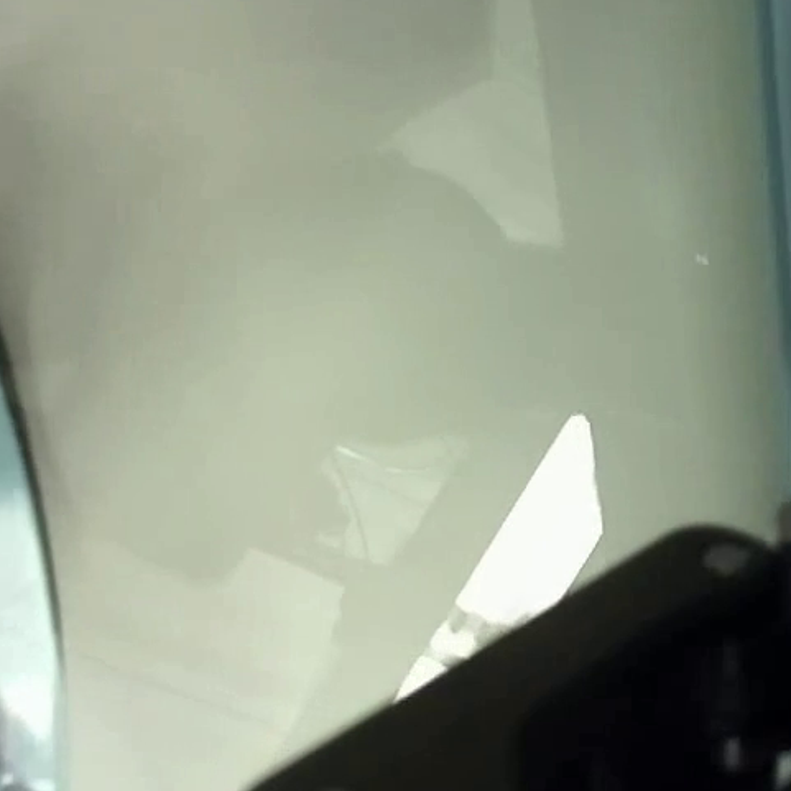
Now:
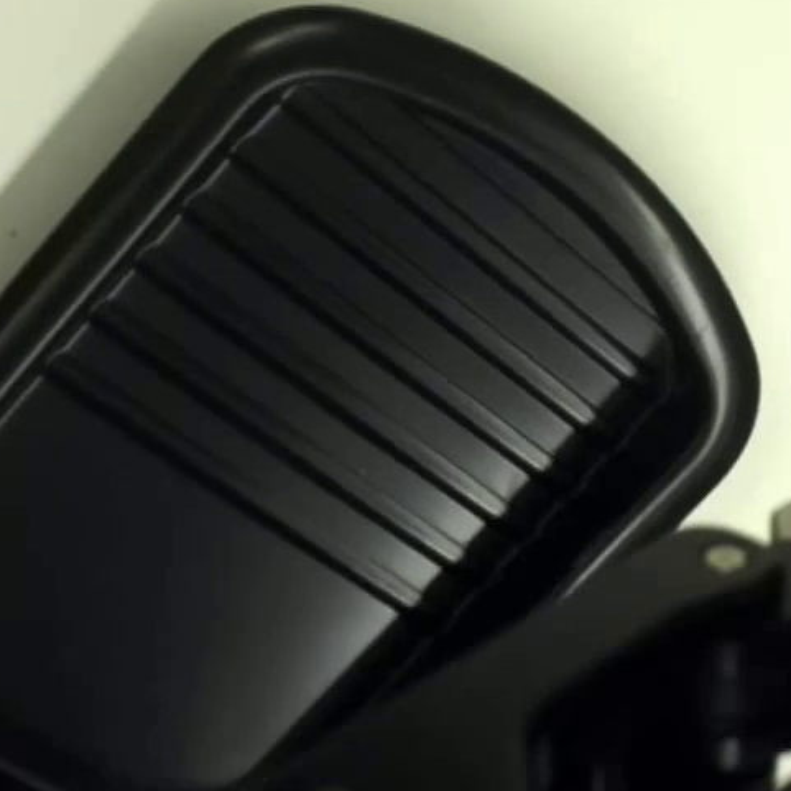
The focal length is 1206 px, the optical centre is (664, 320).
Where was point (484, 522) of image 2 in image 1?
out of view
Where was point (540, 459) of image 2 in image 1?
out of view
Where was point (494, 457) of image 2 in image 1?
out of view
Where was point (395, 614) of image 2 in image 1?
out of view
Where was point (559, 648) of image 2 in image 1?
on the gripper
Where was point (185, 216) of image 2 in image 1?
out of view
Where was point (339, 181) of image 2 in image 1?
out of view
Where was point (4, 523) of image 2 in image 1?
out of view
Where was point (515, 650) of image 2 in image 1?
on the gripper
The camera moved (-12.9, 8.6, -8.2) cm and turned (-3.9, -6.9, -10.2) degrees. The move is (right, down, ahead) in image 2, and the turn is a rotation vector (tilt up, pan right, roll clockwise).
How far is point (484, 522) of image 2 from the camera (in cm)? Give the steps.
Same point in image 1: out of view, so can't triangulate
Estimated depth ≈ 32.3 cm
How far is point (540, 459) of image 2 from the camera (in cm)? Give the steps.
Same point in image 1: out of view, so can't triangulate
Estimated depth ≈ 32.1 cm
